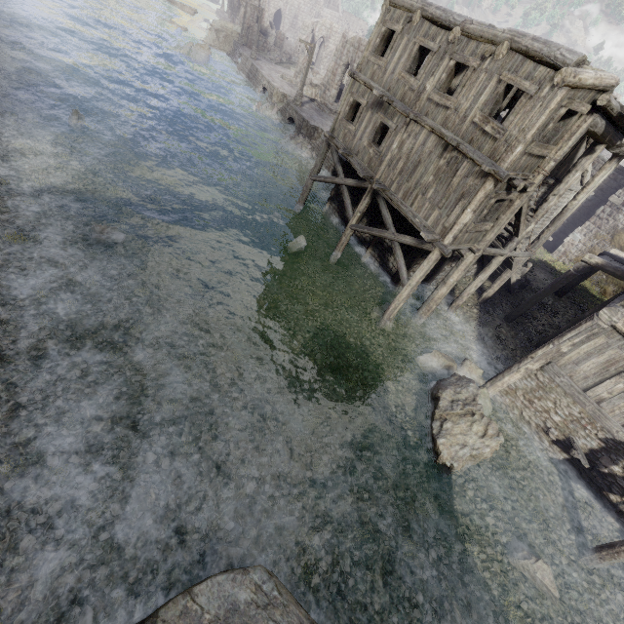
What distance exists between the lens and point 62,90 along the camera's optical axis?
19344mm

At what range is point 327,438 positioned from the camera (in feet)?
31.4

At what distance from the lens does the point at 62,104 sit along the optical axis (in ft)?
59.9

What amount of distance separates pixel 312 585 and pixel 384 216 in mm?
12864

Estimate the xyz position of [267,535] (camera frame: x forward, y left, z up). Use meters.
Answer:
(7.30, 1.04, -5.24)

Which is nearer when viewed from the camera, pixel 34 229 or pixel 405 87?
pixel 34 229

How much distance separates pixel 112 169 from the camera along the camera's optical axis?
619 inches

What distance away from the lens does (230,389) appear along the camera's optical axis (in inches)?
379

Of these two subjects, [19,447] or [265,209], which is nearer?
[19,447]

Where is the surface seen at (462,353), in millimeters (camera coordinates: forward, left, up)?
(14453, -6978, -1920)

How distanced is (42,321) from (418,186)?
1324 centimetres

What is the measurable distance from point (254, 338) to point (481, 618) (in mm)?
9769

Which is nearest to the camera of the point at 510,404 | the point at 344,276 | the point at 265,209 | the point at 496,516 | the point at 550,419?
the point at 496,516

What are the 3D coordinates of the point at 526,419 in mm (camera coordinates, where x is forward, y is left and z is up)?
(12188, -8360, -4208)

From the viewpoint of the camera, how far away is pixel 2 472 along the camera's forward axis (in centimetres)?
620

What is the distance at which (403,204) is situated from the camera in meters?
12.9

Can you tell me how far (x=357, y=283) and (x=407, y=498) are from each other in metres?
9.90

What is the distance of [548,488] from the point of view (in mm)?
10766

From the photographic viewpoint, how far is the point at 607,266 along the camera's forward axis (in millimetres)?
13125

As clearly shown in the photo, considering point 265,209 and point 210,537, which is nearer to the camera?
point 210,537

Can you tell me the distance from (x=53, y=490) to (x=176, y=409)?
2867 mm

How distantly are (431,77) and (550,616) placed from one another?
17.0 meters

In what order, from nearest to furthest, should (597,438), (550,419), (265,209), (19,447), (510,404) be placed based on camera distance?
(19,447) < (597,438) < (550,419) < (510,404) < (265,209)
